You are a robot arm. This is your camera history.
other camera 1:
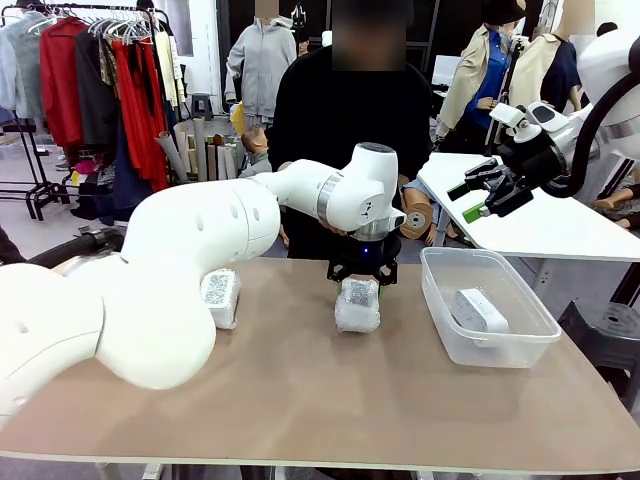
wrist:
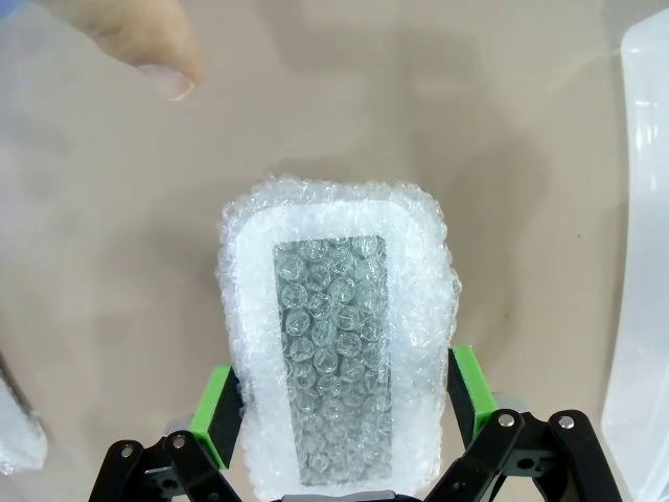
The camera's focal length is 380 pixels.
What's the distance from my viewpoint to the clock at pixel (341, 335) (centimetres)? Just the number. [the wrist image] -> 13.3
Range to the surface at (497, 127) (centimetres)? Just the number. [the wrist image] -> 16.8
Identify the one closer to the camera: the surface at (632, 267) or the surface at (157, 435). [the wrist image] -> surface at (632, 267)
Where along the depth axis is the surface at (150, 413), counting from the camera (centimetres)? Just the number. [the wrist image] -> 22.2
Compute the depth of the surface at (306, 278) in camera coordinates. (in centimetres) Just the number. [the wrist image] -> 12.9
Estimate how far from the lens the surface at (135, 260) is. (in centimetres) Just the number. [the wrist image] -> 18.8
